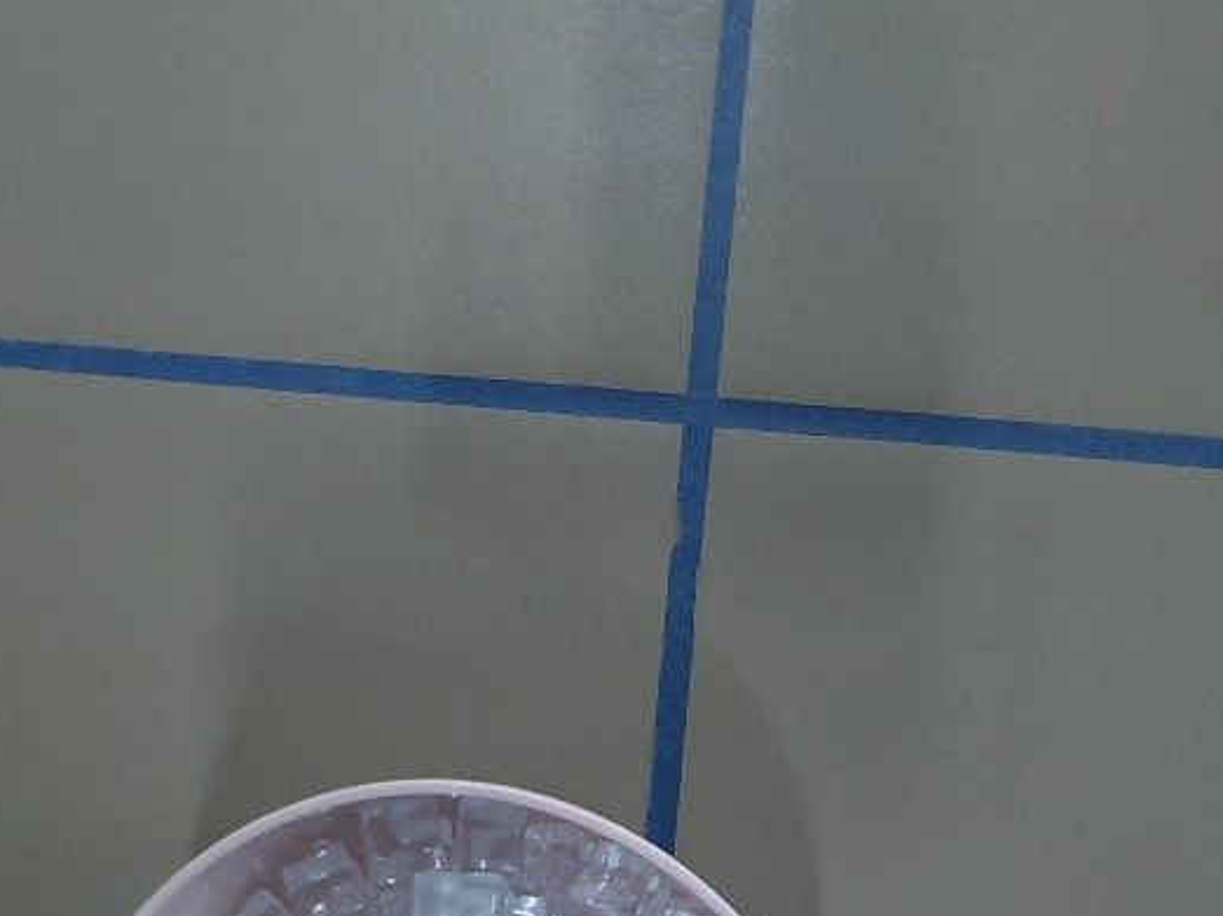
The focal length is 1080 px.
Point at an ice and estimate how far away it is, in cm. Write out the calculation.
Location: (462, 910)
Edge pixels: (415, 912), (509, 912)
Span in the image = 509 - 415 = 94 px
Real span ≈ 2.5 cm
Depth = focal length × real span / span in the image = 1080 × 2.5 / 94 = 28.7 cm
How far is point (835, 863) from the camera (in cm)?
34.8
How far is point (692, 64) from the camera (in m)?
0.370
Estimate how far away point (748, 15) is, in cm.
36.9
